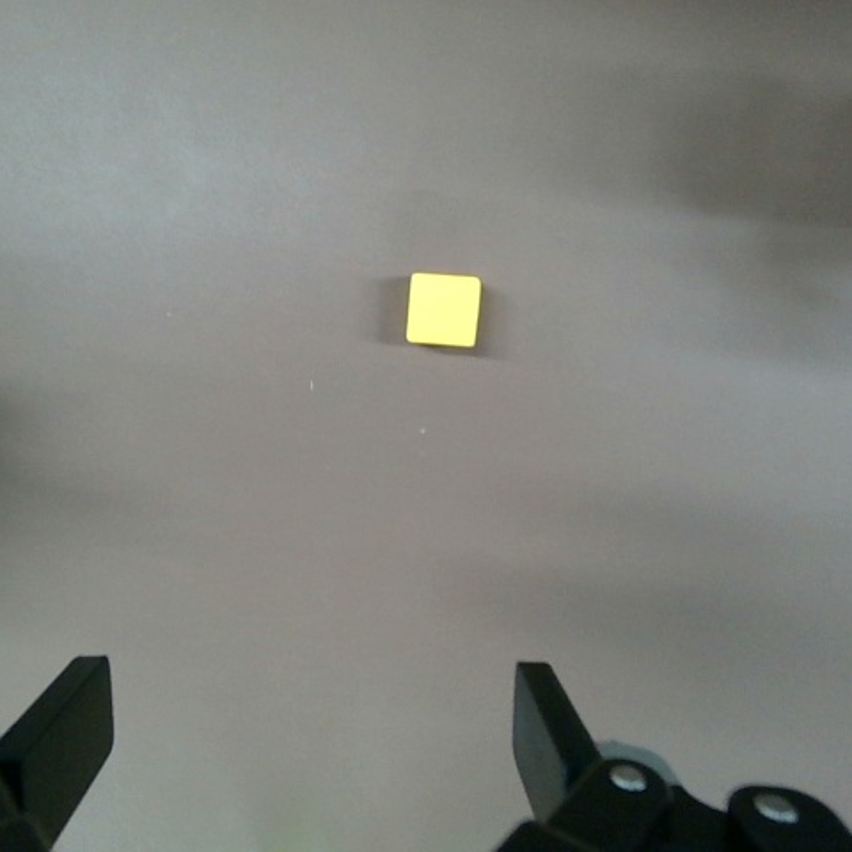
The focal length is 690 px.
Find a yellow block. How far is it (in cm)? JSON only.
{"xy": [441, 300], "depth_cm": 49.2}
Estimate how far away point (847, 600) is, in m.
0.56
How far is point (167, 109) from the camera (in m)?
0.54
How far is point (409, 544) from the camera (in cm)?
58.1
